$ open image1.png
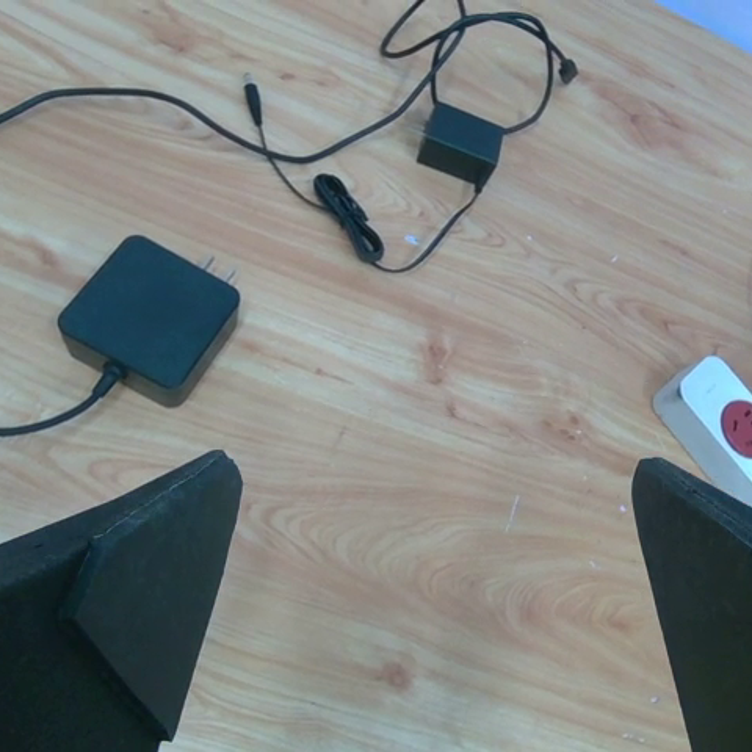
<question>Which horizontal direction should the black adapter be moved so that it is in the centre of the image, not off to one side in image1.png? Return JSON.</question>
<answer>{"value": "right"}</answer>
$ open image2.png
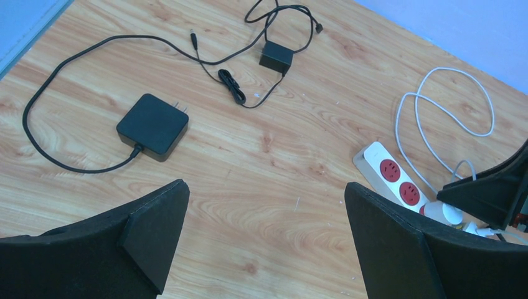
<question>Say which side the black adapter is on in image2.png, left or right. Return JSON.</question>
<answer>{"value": "left"}</answer>
